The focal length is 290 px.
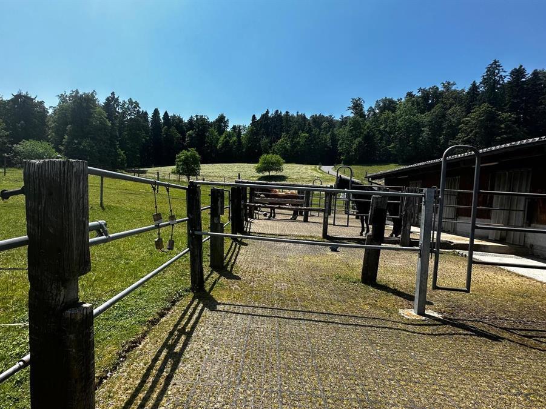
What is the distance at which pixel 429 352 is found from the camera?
2.48 metres

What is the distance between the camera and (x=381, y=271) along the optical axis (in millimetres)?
4895

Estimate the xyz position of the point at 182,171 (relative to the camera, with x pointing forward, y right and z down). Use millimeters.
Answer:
(47404, -15424, -5593)

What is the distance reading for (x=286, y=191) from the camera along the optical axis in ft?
47.9

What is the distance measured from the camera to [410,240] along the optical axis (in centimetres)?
752

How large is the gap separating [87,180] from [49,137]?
223 ft

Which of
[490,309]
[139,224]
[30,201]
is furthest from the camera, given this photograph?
[139,224]

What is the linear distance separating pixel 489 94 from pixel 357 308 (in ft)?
305

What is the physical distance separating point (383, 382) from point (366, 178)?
18.8m

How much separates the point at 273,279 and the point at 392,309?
1476 mm

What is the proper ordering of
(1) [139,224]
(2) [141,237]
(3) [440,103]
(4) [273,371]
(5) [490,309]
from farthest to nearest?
(3) [440,103] > (1) [139,224] > (2) [141,237] > (5) [490,309] > (4) [273,371]

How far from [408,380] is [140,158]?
264 ft

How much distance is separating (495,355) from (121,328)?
303cm

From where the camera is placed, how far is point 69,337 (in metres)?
1.03

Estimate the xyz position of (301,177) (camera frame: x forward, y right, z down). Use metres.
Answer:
(53.69, 4.66, -4.91)

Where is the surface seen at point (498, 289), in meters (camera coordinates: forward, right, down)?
(4.47, 3.07, 1.19)

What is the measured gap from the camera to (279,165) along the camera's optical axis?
61559 mm

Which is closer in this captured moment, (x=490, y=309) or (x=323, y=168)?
(x=490, y=309)

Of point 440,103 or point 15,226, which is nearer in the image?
point 15,226

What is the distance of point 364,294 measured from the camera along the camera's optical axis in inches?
147

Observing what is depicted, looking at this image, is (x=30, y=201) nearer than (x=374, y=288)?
Yes

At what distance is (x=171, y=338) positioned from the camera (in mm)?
2259

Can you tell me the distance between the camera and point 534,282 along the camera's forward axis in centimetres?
506
